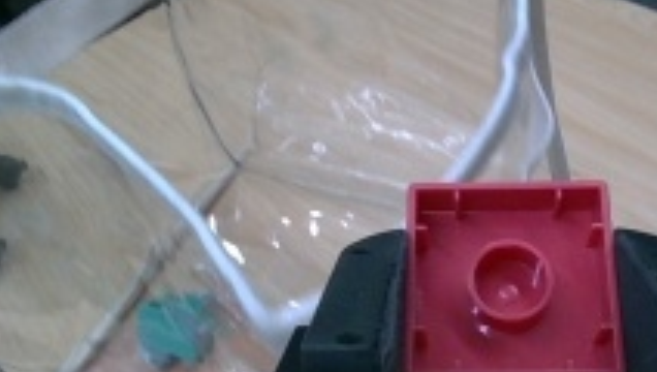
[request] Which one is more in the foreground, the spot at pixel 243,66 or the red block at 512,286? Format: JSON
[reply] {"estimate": "red block at 512,286"}
